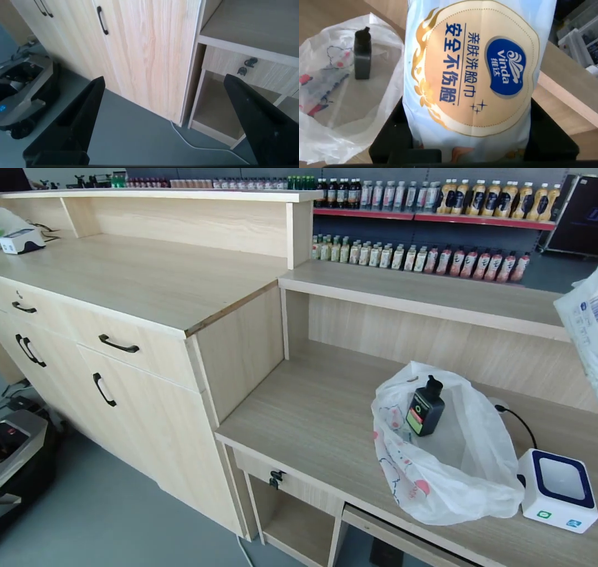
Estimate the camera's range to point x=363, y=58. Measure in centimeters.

36.1 centimeters

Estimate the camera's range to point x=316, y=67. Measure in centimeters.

36.1 centimeters

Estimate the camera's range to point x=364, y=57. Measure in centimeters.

36.0 centimeters

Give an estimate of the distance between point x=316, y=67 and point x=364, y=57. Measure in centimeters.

11.9 centimeters

